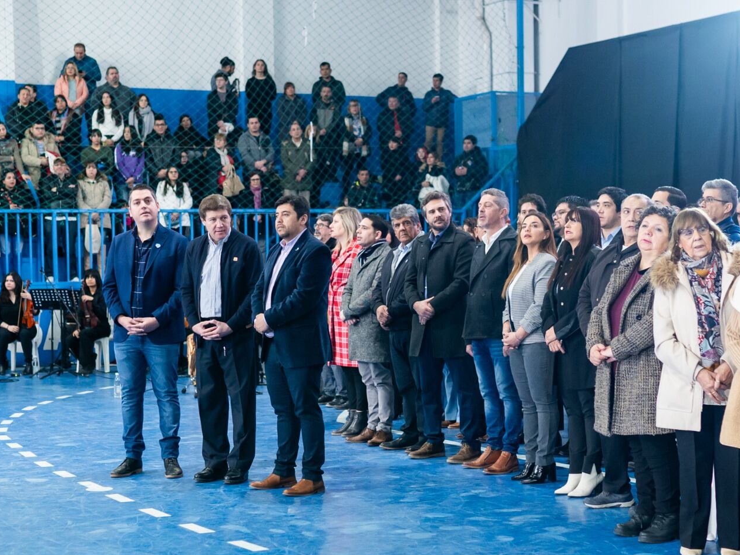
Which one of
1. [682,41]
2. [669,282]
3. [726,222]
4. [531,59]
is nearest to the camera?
[669,282]

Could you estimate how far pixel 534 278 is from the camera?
638 cm

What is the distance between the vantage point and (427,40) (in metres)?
17.4

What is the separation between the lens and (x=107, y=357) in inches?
491

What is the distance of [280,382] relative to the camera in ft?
20.5

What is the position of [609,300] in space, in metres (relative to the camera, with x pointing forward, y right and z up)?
(5.23, 1.15, -0.11)

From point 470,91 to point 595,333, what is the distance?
41.3 ft

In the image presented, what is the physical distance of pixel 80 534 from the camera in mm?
5308

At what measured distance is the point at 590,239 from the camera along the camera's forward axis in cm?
603

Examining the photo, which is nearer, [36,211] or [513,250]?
[513,250]

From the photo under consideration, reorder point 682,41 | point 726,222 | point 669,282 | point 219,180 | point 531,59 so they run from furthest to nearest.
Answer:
1. point 531,59
2. point 219,180
3. point 682,41
4. point 726,222
5. point 669,282

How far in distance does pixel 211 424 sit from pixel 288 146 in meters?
8.80

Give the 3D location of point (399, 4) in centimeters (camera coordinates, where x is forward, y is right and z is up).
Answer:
(1725, 47, 430)

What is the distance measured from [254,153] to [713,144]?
6.17m

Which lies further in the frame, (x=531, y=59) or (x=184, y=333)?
(x=531, y=59)

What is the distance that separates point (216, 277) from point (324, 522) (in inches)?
67.1

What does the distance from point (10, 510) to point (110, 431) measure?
261cm

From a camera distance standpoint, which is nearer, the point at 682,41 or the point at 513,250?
the point at 513,250

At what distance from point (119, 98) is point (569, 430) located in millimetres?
10284

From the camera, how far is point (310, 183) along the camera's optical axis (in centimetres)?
1488

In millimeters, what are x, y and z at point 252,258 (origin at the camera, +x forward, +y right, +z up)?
(6528, -700, 112)

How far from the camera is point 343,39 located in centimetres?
1682

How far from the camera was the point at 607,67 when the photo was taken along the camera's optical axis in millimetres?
12988
